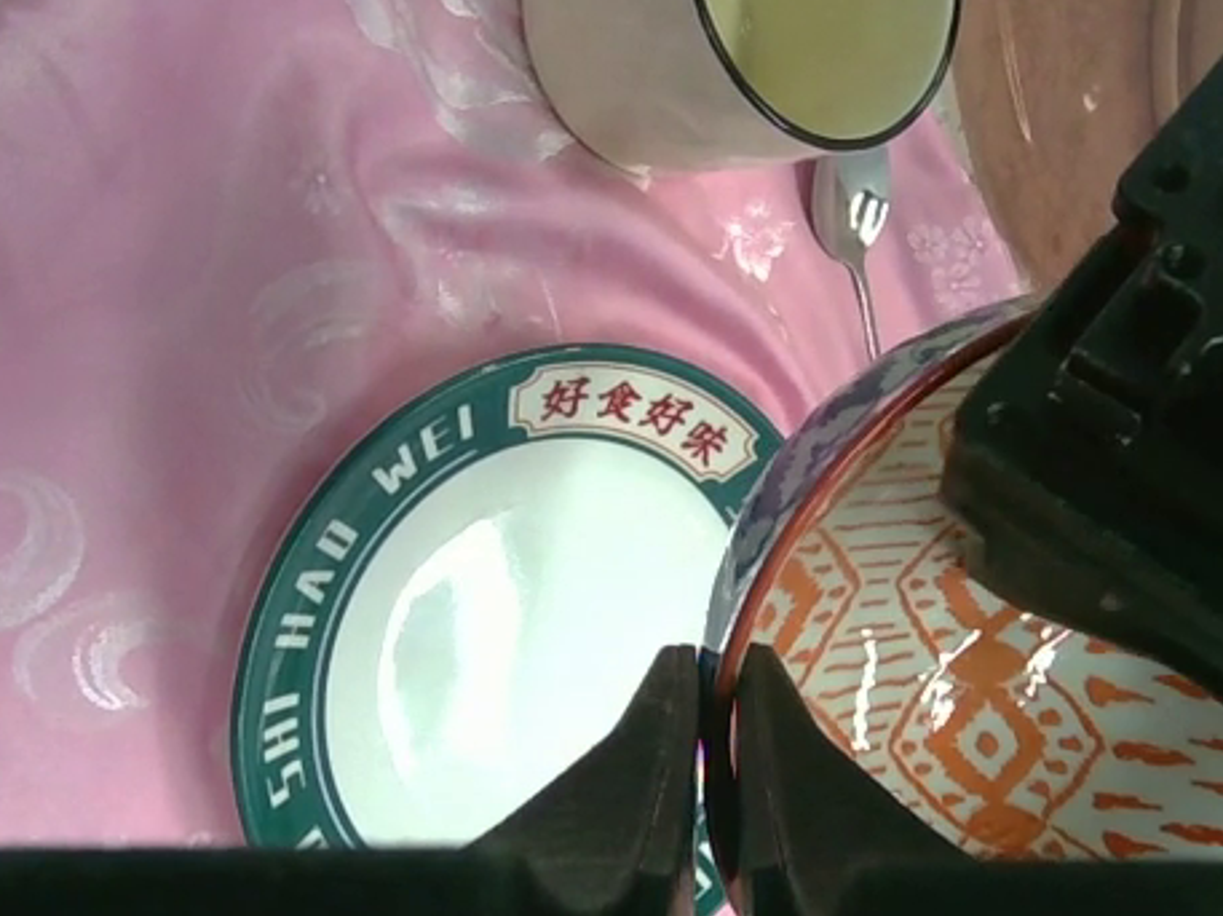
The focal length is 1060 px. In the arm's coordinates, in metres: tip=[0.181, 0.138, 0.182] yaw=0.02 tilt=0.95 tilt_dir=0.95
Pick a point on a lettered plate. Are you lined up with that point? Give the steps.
Lettered plate: pixel (477, 590)
Where the gripper would land if lowered vertically: (345, 541)
Gap right in the picture ≈ 0.040 m
Gap up in the picture ≈ -0.020 m
Picture right, in the arm's axes = (cos(yaw), sin(yaw)) = (cos(0.02), sin(0.02)) = (1.000, 0.020)
Picture up, in the arm's axes = (-sin(yaw), cos(yaw)) = (-0.020, 1.000)
Move = gap right × picture right + gap up × picture up = 0.040 × (1.000, 0.020) + (-0.020) × (-0.020, 1.000) = (0.040, -0.019) m
Target = tip + move = (0.181, 0.138) + (0.040, -0.019) = (0.221, 0.119) m
Length of the move = √(0.040² + (-0.019)²) = 0.044 m
Lined up (within 0.02 m)? 0.044 ≥ 0.02, so no
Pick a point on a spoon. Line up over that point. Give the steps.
Spoon: pixel (852, 183)
Where the gripper would land if lowered vertically: (345, 541)
Gap right in the picture ≈ 0.173 m
Gap up in the picture ≈ 0.104 m
Picture right, in the arm's axes = (cos(yaw), sin(yaw)) = (cos(0.02), sin(0.02)) = (1.000, 0.020)
Picture up, in the arm's axes = (-sin(yaw), cos(yaw)) = (-0.020, 1.000)
Move = gap right × picture right + gap up × picture up = 0.173 × (1.000, 0.020) + 0.104 × (-0.020, 1.000) = (0.171, 0.107) m
Target = tip + move = (0.181, 0.138) + (0.171, 0.107) = (0.352, 0.245) m
Length of the move = √(0.171² + 0.107²) = 0.202 m
Lined up to begin with (within 0.02 m)? 0.202 ≥ 0.02, so no
